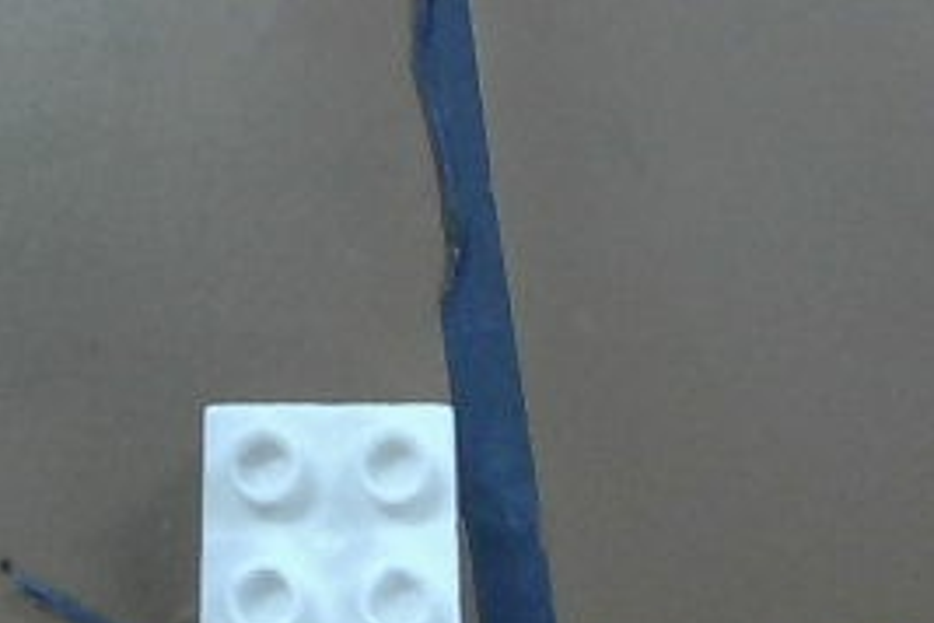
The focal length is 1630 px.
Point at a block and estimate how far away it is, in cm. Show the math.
Position in the image: (327, 519)
Edge pixels: (204, 537), (456, 537)
Apparent size = 456 - 204 = 252 px
Physical size ~ 3.1 cm
Depth = focal length * physical size / apparent size = 1630 * 3.1 / 252 = 20.1 cm
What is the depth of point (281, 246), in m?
0.236
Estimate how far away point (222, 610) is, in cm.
19.7
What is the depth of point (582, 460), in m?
0.224
